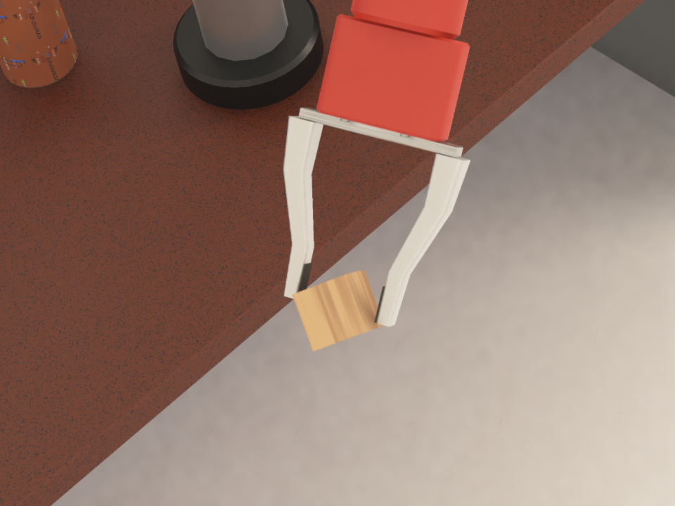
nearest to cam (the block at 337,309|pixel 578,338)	The block at 337,309.
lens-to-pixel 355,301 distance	83.0 cm.
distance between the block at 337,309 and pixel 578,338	106.2 cm.
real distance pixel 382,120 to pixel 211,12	47.1 cm.
